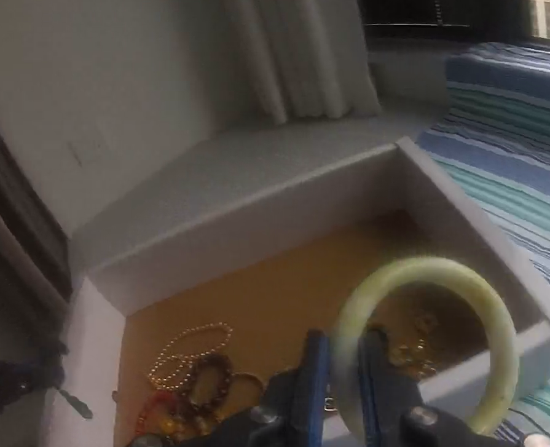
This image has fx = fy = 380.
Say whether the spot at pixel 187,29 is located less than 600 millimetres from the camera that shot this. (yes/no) No.
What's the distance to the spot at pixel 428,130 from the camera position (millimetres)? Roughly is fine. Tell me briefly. Roughly 630 millimetres.
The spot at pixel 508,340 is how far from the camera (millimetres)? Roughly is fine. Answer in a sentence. It's about 110 millimetres away.
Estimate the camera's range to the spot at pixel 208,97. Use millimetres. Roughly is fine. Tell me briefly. Roughly 971 millimetres.
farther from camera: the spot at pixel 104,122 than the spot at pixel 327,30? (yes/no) Yes.
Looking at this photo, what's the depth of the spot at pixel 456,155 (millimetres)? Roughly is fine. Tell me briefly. 547 millimetres from the camera.
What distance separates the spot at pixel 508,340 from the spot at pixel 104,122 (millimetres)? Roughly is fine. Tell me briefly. Somewhere around 957 millimetres.
